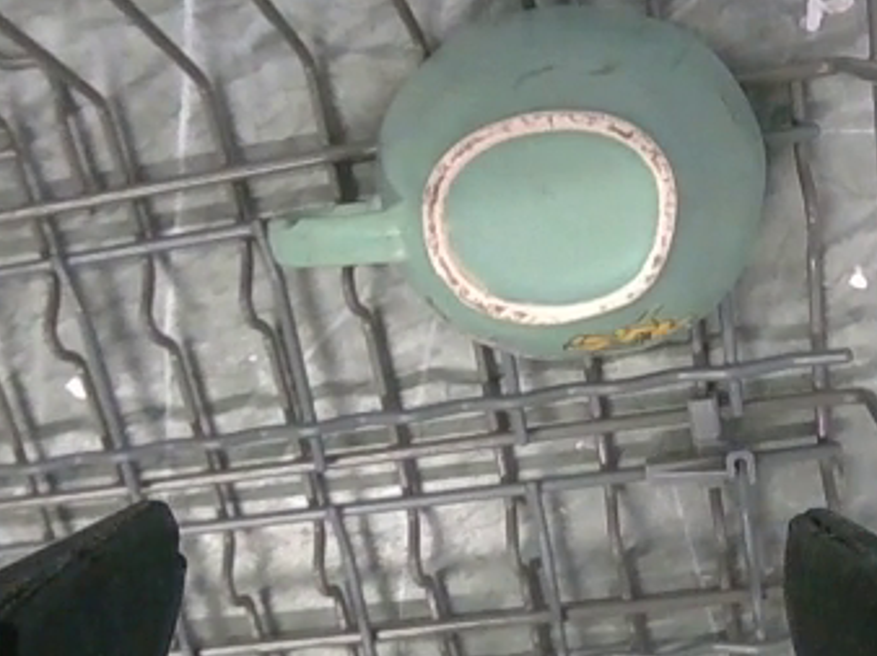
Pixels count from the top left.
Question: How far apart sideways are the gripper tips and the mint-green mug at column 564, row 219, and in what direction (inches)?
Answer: right by 0.4 inches

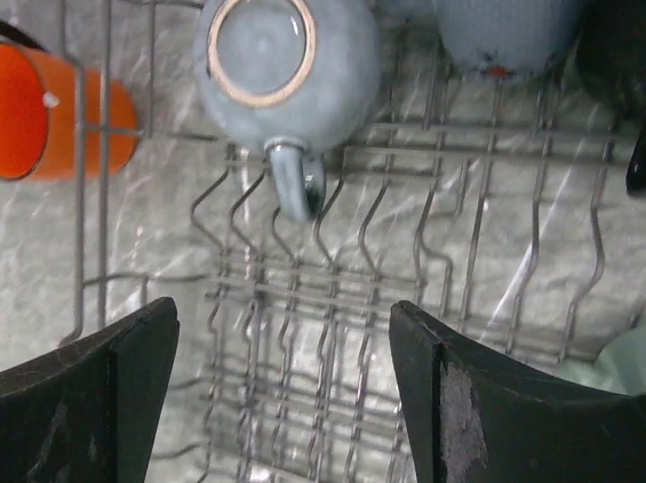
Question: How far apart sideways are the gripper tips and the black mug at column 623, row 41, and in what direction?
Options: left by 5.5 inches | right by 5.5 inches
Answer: right by 5.5 inches

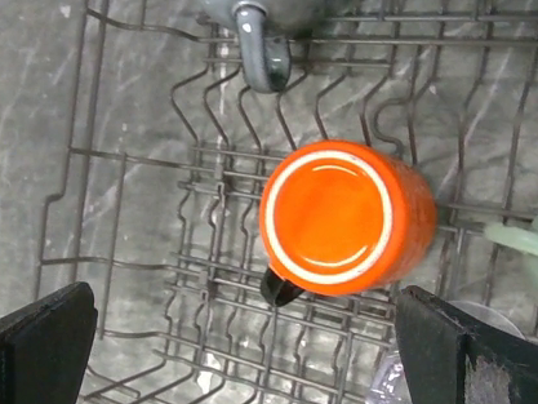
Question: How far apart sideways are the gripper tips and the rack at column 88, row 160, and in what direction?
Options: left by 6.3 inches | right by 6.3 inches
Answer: left by 6.3 inches

